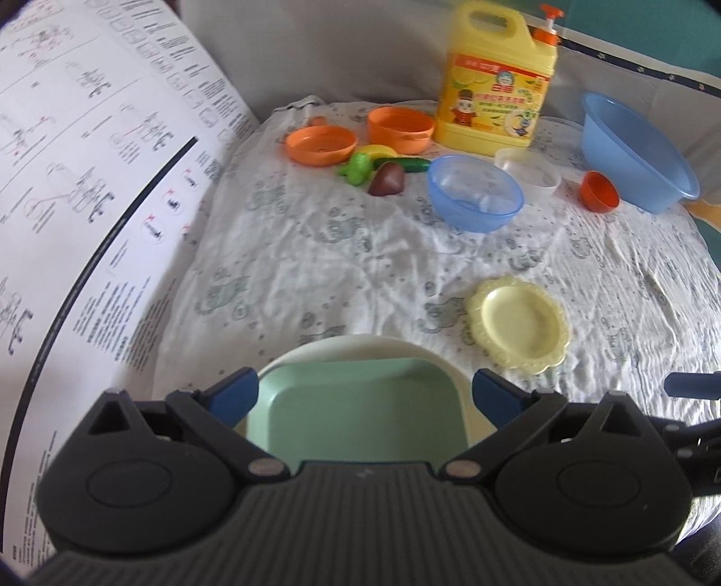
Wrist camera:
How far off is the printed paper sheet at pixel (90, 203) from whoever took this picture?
approx. 247mm
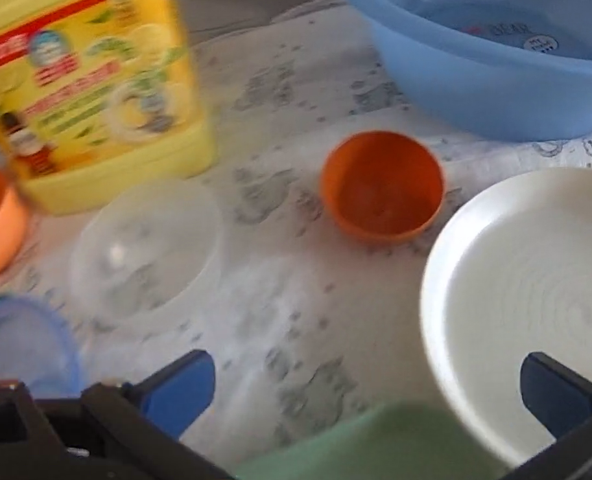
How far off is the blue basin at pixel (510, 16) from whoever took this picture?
approx. 380mm
